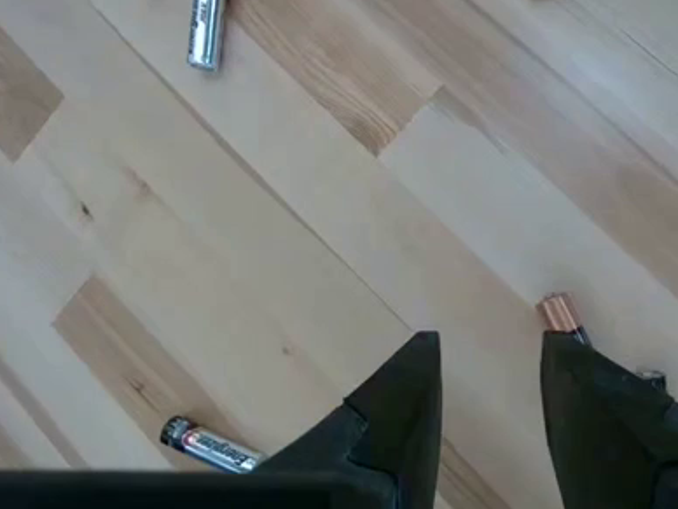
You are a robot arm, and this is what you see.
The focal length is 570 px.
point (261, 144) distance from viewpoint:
27.5 cm
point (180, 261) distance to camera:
28.9 cm
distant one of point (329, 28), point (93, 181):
point (93, 181)
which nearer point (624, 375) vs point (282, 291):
point (624, 375)
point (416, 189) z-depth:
24.7 cm
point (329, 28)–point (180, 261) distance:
13.1 cm
